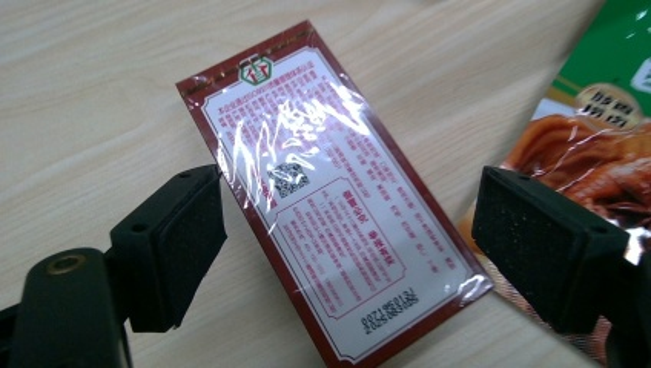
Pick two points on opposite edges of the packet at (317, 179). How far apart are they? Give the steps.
Physical size ~ 11.7 cm
Edges: (238, 55), (417, 336)
Size in pixels = sqrt((417 - 238)**2 + (336 - 55)**2) = 333 px
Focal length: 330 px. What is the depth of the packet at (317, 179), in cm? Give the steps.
Distance from the camera = focal length * physical size / size in pixels = 330 * 11.7 / 333 = 11.6 cm
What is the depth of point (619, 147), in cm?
13.1
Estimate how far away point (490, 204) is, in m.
0.092
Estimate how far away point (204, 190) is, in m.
0.087
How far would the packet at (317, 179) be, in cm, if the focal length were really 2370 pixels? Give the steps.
Distance from the camera = focal length * physical size / size in pixels = 2370 * 11.7 / 333 = 83.3 cm
